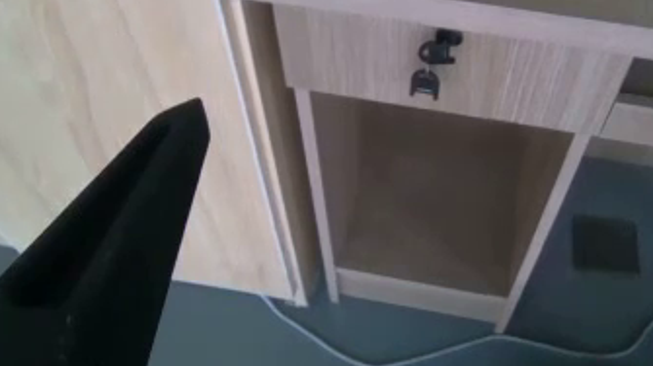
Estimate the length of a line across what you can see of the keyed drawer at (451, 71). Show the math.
True size ≈ 28.1 cm
Endpoints: (282, 45), (607, 95)
Size in the image = √((607 − 282)² + (95 − 45)²) = 329 px
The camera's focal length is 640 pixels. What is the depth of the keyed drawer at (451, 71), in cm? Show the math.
Depth = focal length × true size ÷ size in the image = 640 × 28.1 ÷ 329 = 54.7 cm
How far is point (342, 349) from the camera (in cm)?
105.7
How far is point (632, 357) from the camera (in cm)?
104.1
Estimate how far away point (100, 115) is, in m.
0.681
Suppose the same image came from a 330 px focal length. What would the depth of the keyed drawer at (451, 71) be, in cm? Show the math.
Depth = focal length × true size ÷ size in the image = 330 × 28.1 ÷ 329 = 28.2 cm
